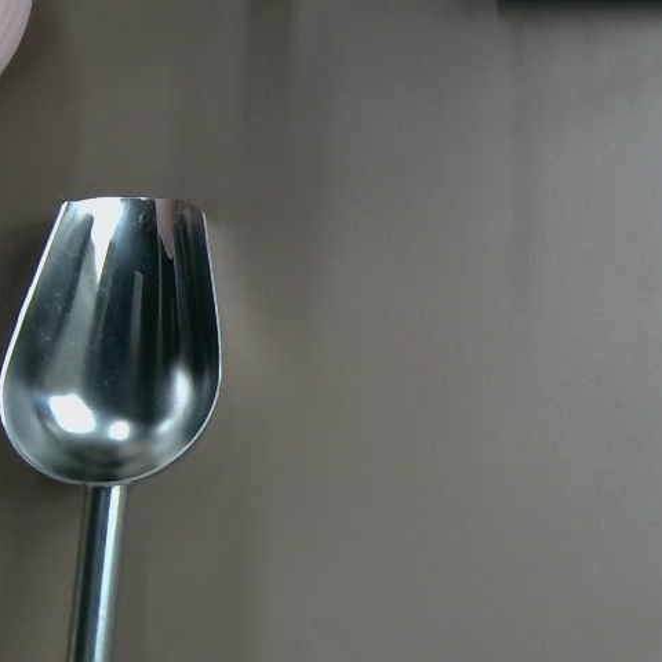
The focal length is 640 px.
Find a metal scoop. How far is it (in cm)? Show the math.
Pixel: (111, 375)
Edges: (0, 384), (182, 452)
Size in the image = sqrt((182 - 0)^2 + (452 - 384)^2) = 194 px
Real size ≈ 8.6 cm
Distance from the camera = focal length * real size / size in the image = 640 * 8.6 / 194 = 28.4 cm
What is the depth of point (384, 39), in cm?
35.8
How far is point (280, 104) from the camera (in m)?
0.349
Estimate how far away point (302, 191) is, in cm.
34.7
